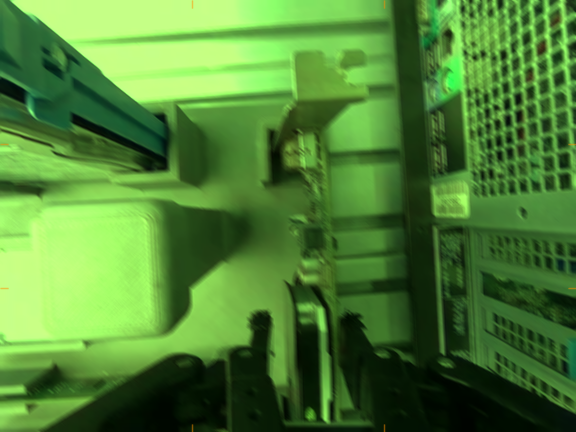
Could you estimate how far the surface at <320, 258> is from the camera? 0.141m
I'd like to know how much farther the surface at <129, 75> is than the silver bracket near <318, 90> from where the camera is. 0.123m
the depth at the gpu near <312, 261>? 0.143m
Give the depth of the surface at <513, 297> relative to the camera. 0.164m
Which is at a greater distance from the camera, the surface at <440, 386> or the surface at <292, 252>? The surface at <292, 252>
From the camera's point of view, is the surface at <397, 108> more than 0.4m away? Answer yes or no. No
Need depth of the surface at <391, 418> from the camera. 0.072m
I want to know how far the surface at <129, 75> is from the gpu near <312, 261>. 0.164m
